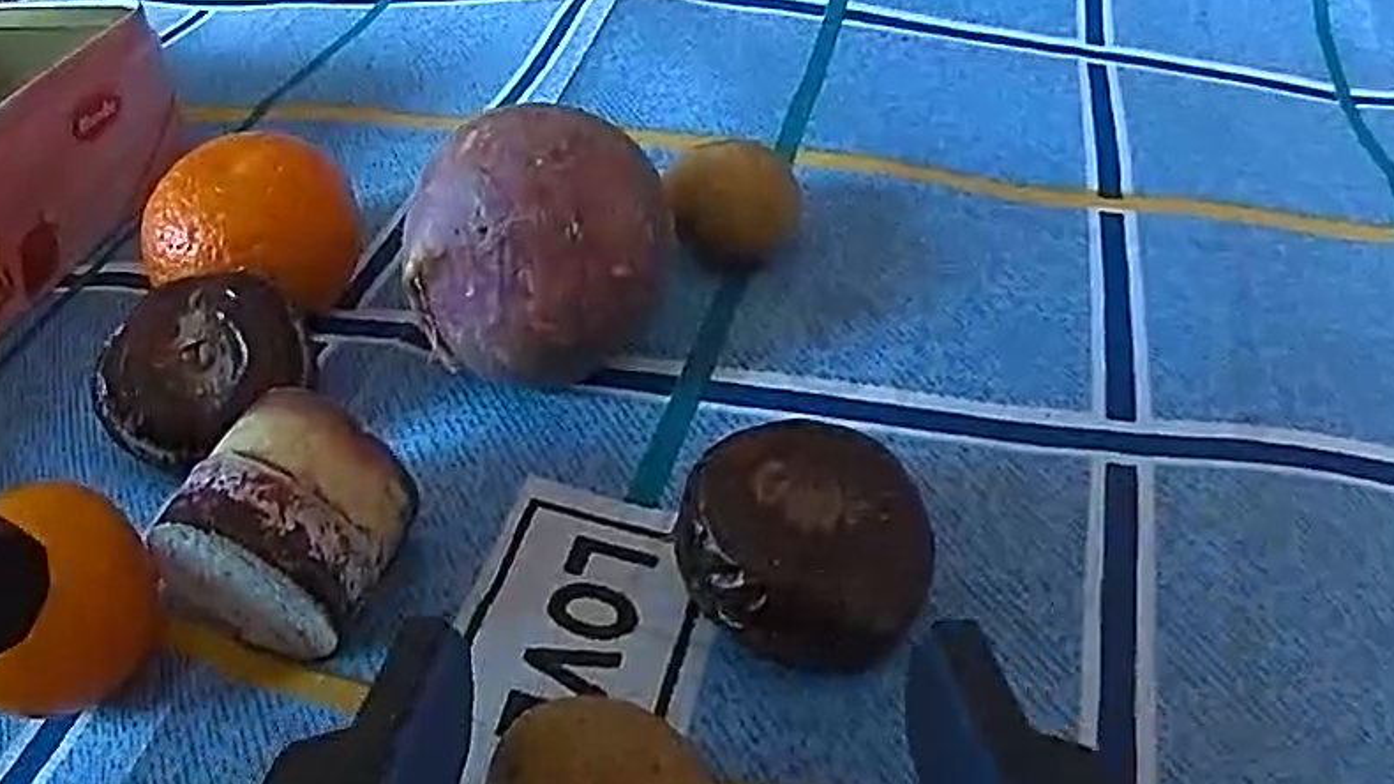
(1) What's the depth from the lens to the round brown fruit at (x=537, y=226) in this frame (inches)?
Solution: 6.7in
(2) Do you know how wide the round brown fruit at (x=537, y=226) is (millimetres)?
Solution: 44mm
